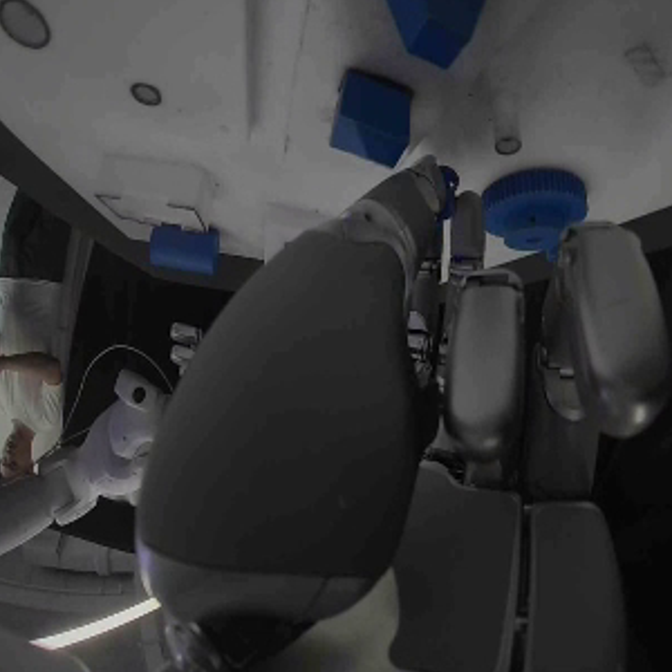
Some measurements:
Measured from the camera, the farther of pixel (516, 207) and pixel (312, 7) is pixel (516, 207).
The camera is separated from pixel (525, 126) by 9.3 centimetres.
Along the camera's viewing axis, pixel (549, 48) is 5.8 centimetres out.
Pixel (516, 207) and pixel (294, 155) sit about 11.2 centimetres from each other.
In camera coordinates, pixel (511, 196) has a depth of 12.7 centimetres.
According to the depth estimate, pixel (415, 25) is 4.3 centimetres from the camera.
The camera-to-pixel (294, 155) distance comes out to 12.2 centimetres.
